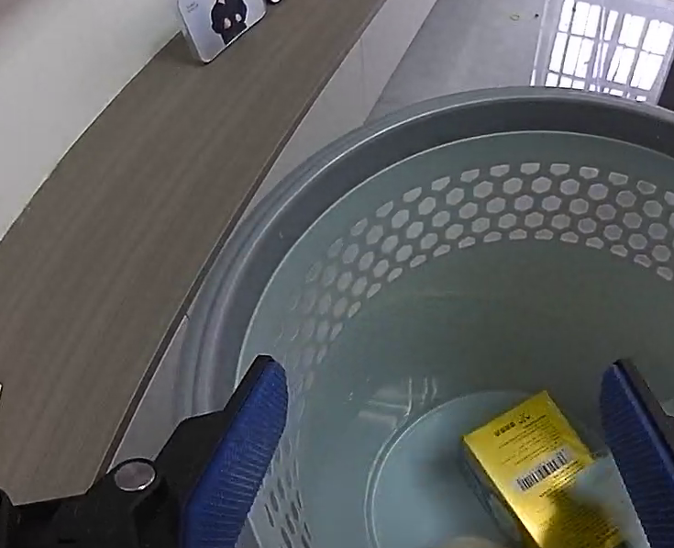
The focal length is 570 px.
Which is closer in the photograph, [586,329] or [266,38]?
[586,329]

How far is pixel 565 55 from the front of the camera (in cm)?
137.7

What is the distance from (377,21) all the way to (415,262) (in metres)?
0.74

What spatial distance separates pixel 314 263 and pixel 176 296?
387 millimetres

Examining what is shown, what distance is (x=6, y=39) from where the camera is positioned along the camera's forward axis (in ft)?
1.85

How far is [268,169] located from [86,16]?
0.35m

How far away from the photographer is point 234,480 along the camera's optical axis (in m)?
0.09

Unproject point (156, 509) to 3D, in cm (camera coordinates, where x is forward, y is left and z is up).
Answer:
(7.6, 2.8, -3.5)

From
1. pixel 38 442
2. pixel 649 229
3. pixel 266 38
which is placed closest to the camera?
pixel 649 229

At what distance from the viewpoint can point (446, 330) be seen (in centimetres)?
31.0

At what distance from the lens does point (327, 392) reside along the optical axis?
10.51 inches

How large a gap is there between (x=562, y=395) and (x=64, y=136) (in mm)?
707

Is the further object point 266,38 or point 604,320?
point 266,38

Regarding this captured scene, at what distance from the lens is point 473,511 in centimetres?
33.9

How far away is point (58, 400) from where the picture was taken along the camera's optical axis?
1.714 ft

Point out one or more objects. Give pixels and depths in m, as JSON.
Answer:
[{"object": "basket", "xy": [628, 195], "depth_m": 0.241}, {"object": "yellow box", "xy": [543, 485], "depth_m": 0.309}]

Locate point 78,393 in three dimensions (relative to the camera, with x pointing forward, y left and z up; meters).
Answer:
(0.525, 0.268, -0.124)

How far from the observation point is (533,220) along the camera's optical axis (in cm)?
27.2
